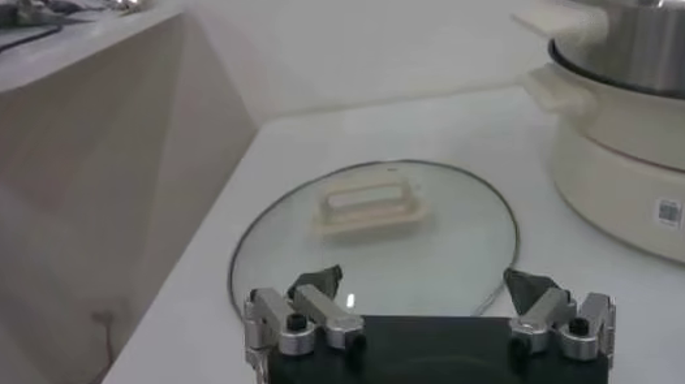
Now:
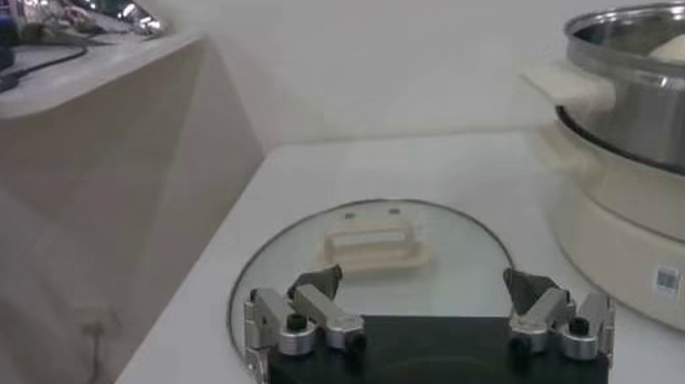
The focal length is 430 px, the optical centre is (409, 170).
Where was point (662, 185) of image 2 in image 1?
[660, 114]
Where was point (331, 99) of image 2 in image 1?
[320, 67]
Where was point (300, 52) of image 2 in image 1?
[284, 20]
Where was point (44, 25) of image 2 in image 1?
[19, 7]
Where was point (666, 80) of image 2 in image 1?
[662, 0]
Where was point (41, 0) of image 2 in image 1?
out of view
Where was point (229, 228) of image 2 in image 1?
[225, 200]
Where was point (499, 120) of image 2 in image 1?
[492, 77]
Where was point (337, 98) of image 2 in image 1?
[326, 65]
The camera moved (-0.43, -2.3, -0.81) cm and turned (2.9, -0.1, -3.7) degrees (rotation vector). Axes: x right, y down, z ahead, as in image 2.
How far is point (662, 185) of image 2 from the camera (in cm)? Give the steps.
In image 1: (660, 114)
Lens distortion: small
Corrected for the turn = (660, 114) rotated by (-2.9, 0.1, 3.7) degrees = (662, 152)
Shift in y = 152 − 185 = -33 px
Pixels from centre = 152 − 170 = -18 px
Depth = (focal length × move down − pixels from centre × move ahead) ÷ shift = (430 × (-2.3) − (-18) × (-0.81)) ÷ (-33) = (-989 − 14.58) ÷ (-33) = -1003.58 ÷ (-33) = 30.4 cm
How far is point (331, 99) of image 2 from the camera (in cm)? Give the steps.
In image 1: (320, 67)
Lens distortion: small
Corrected for the turn = (320, 67) rotated by (-2.9, 0.1, 3.7) degrees = (328, 84)
Shift in y = 84 − 99 = -15 px
Pixels from centre = 84 − 170 = -86 px
Depth = (focal length × move down − pixels from centre × move ahead) ÷ shift = (430 × (-2.3) − (-86) × (-0.81)) ÷ (-15) = (-989 − 69.66) ÷ (-15) = -1058.66 ÷ (-15) = 70.6 cm
